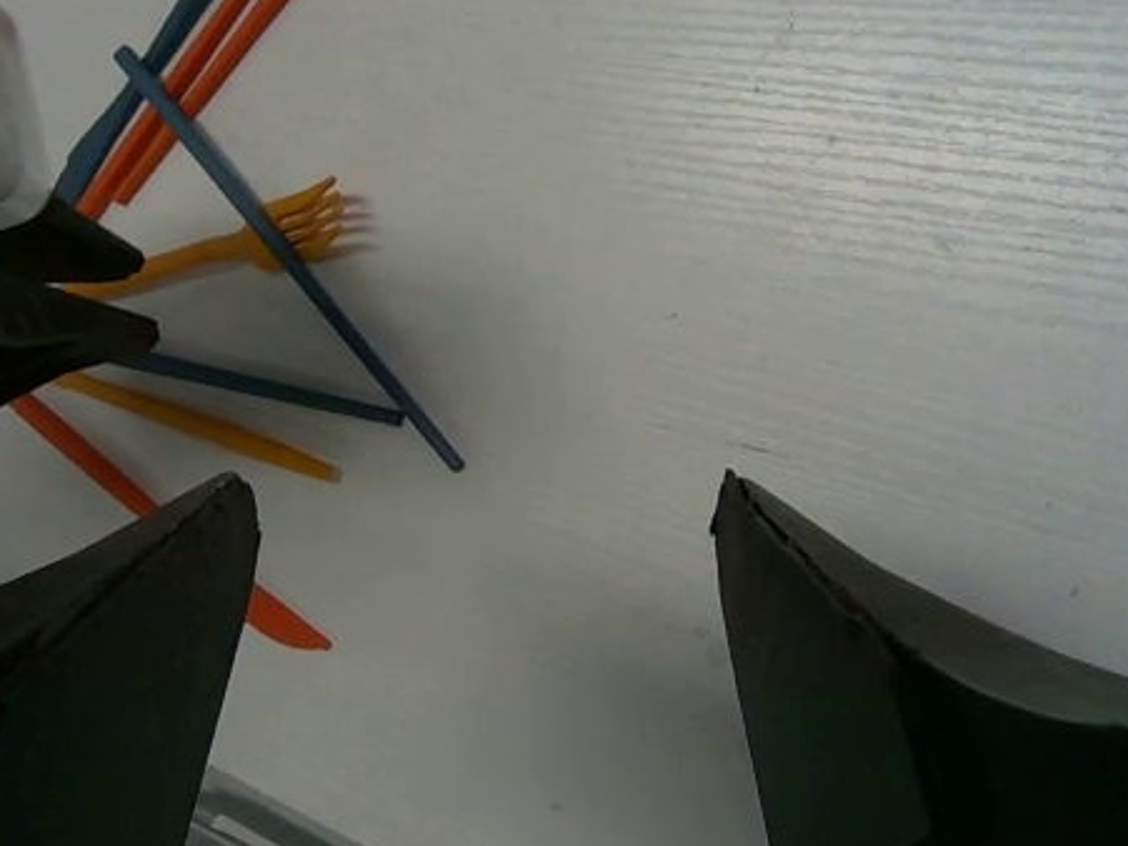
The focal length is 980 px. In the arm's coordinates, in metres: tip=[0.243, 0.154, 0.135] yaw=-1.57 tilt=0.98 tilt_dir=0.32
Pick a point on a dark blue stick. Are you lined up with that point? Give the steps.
Dark blue stick: at (151, 86)
Going straight down, the gripper lands at: (704, 460)
Gap right in the picture ≈ -0.188 m
Gap up in the picture ≈ 0.122 m
Picture right, in the arm's axes = (cos(yaw), sin(yaw)) = (cos(-1.57), sin(-1.57)) = (0.001, -1.000)
Picture up, in the arm's axes = (-sin(yaw), cos(yaw)) = (1.000, 0.001)
Move = gap right × picture right + gap up × picture up = -0.188 × (0.001, -1.000) + 0.122 × (1.000, 0.001) = (0.122, 0.188) m
Target = tip + move = (0.243, 0.154) + (0.122, 0.188) = (0.365, 0.342) m
Length of the move = √(0.122² + 0.188²) = 0.224 m
Lined up (within 0.02 m)? 0.224 ≥ 0.02, so no
